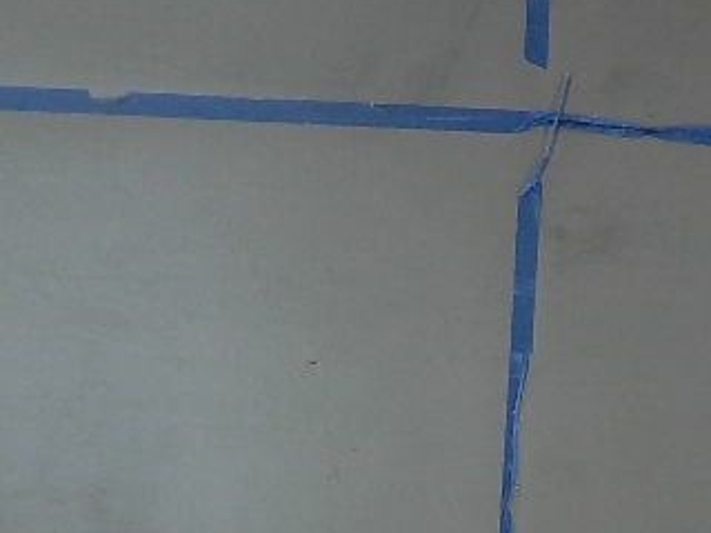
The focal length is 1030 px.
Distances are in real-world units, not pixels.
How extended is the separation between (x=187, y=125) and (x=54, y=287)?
93mm

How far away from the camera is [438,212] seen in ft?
1.488

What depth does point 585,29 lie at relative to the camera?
17.34 inches

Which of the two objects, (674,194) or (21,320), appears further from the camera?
(21,320)

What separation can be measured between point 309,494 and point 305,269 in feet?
0.335

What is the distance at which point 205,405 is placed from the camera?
0.472m

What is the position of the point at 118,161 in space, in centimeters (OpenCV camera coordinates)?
(-10.0, -4.4, 46.7)

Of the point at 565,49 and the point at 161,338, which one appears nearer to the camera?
the point at 565,49

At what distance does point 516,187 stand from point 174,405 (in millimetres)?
181

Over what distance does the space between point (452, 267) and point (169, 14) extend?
159 mm

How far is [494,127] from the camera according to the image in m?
0.448

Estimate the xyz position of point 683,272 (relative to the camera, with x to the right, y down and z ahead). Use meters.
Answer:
(0.144, 0.002, 0.444)

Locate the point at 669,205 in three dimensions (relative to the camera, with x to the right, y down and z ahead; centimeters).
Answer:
(13.7, -2.7, 44.2)

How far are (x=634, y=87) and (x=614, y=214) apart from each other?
0.178ft

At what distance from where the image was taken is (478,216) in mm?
452

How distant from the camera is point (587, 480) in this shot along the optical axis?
456 mm

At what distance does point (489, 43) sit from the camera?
445 mm

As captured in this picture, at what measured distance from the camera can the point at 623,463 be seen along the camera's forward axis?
0.453 meters

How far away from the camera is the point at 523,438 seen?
1.501 feet

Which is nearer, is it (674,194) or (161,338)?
(674,194)

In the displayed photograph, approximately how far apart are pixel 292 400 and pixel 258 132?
4.66 inches
